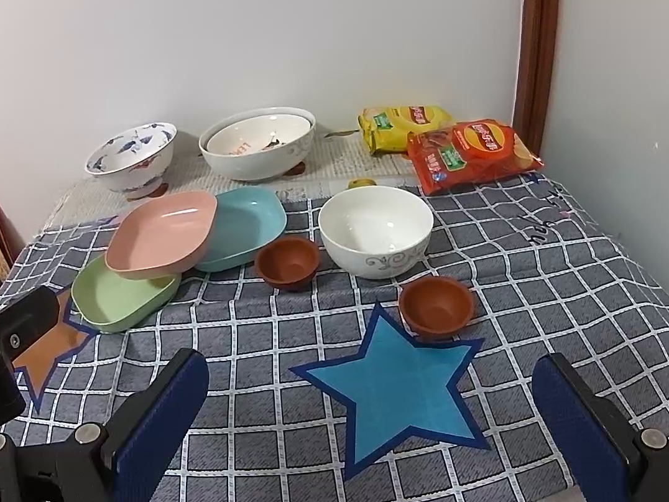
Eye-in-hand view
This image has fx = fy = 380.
Estimate the white bowl located at (374,228)'s real width, not how big it looks in the image.
around 118 mm
Distance between the white bowl located at (374,228) and the red snack bag located at (485,150) please
around 221 mm
Of the white bowl located at (374,228) and the red snack bag located at (485,150), which is a longer way from the camera?
the red snack bag
